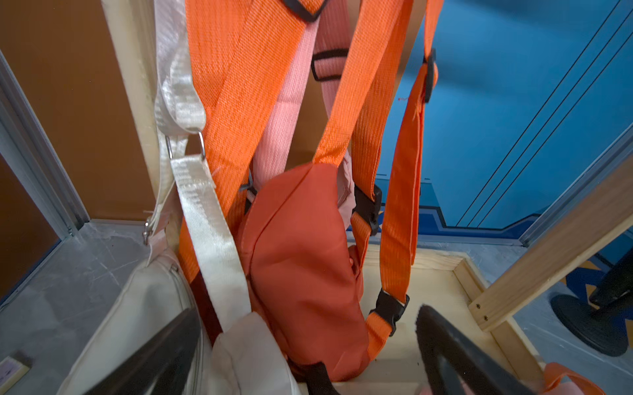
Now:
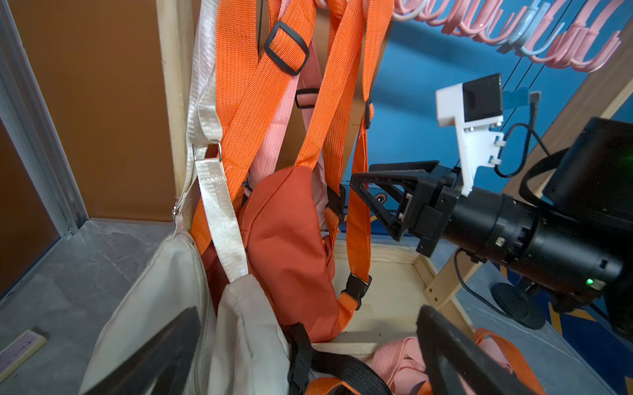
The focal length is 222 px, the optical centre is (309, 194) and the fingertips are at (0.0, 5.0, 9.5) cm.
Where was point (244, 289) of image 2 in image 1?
[242, 343]
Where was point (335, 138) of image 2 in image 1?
[370, 121]
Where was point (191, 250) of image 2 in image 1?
[174, 279]
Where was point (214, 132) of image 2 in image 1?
[194, 117]
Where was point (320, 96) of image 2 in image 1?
[350, 56]
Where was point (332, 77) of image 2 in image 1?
[371, 20]
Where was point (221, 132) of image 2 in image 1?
[203, 116]
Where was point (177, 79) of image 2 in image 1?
[131, 36]
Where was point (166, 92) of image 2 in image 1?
[119, 58]
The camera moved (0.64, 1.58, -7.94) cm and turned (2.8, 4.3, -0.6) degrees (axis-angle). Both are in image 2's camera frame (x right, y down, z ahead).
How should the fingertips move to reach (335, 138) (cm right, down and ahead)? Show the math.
Match in image 1: (370, 121)
Lens distortion: small, but non-square pixels can throw off triangulation
Depth by eye ≈ 28.7 cm
Right of the camera ≈ 3.3 cm
Down from the camera ≈ -6.8 cm
From the fingertips = (right, down, depth) − fingertips = (3.3, -6.8, 28.7) − (0.0, 5.0, 9.5) = (3.3, -11.8, 19.2) cm
Would the fingertips close on that exact spot? no
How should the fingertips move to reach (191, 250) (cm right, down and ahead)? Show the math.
Match in image 1: (174, 279)
Lens distortion: small
Without the rotation = (174, 279) rotated by (-2.8, -4.3, 0.6) degrees = (146, 295)
Parallax in x = 146 − 191 = -45 px
Pixels from centre = 146 − 309 = -163 px
Depth = (focal length × move right − pixels from centre × move ahead) ÷ parallax = (222 × 0.64 − (-163) × (-7.94)) ÷ (-45) = (142.08 − 1294.22) ÷ (-45) = -1152.14 ÷ (-45) = 25.6 cm
Right of the camera ≈ -13.7 cm
Down from the camera ≈ 6.1 cm
From the fingertips = (right, down, depth) − fingertips = (-13.7, 6.1, 25.6) − (0.0, 5.0, 9.5) = (-13.7, 1.1, 16.1) cm
Would the fingertips close on that exact spot? no
